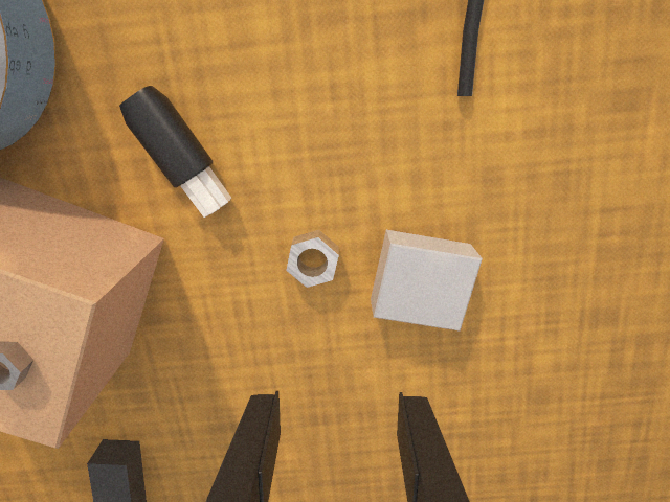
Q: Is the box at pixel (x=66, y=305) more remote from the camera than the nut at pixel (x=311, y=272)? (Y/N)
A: N
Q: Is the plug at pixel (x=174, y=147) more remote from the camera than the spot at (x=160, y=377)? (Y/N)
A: N
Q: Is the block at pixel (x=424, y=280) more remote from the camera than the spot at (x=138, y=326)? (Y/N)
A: N
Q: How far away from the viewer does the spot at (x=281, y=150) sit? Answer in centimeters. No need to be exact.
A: 18 cm
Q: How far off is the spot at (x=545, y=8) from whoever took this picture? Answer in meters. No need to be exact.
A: 0.16 m
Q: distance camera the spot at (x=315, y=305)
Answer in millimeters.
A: 206 mm
